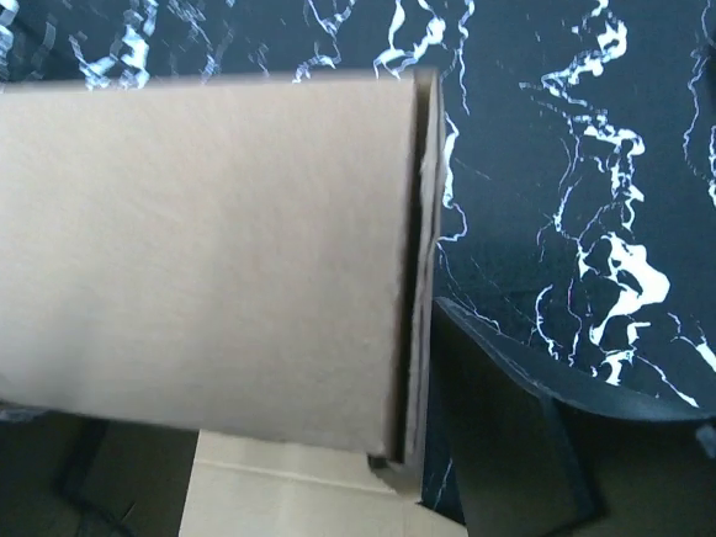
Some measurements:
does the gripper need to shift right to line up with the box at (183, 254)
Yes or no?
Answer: No
